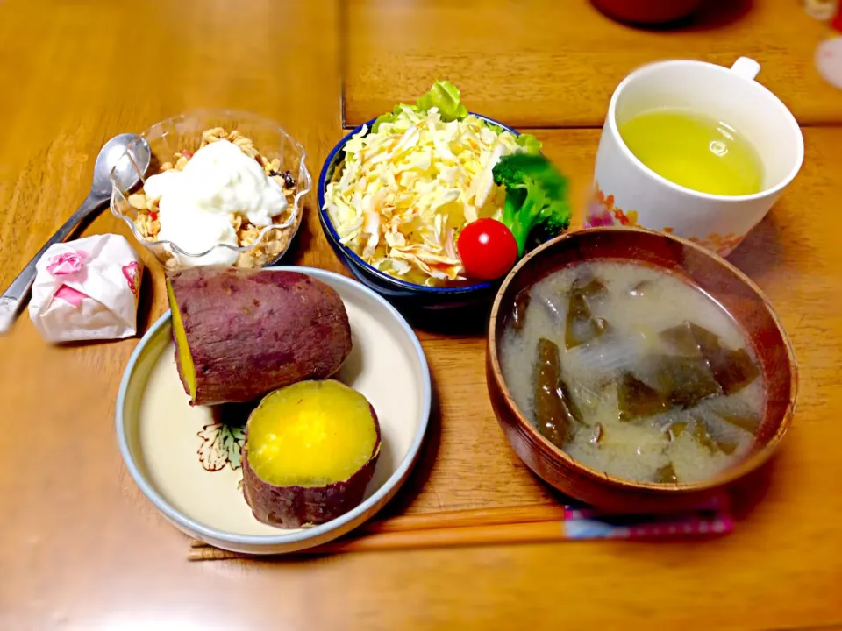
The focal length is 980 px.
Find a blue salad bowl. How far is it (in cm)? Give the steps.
Location: (390, 284)
Endpoints: (320, 173), (453, 310)
Span in the image = √((453 − 320)² + (310 − 173)²) = 191 px
Actual span ≈ 8.8 cm
Distance from the camera = focal length × actual span ÷ span in the image = 980 × 8.8 ÷ 191 = 45.2 cm
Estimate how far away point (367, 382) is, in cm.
45.6
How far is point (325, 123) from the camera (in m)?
0.544
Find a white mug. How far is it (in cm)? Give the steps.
Location: (673, 199)
Endpoints: (587, 211), (783, 104)
Span in the image = √((783 − 587)² + (211 − 104)²) = 223 px
Actual span ≈ 10.3 cm
Distance from the camera = focal length × actual span ÷ span in the image = 980 × 10.3 ÷ 223 = 45.3 cm
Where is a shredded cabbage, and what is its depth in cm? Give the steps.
Location: (417, 190)
Endpoints: (353, 250), (488, 125)
Span in the image = √((488 − 353)² + (250 − 125)²) = 184 px
Actual span ≈ 8.9 cm
Distance from the camera = focal length × actual span ÷ span in the image = 980 × 8.9 ÷ 184 = 47.4 cm
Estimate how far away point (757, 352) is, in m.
0.396
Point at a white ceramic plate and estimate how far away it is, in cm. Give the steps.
Location: (211, 449)
Endpoints: (130, 472), (427, 378)
Span in the image = √((427 − 130)² + (472 − 378)²) = 312 px
Actual span ≈ 13.8 cm
Distance from the camera = focal length × actual span ÷ span in the image = 980 × 13.8 ÷ 312 = 43.3 cm
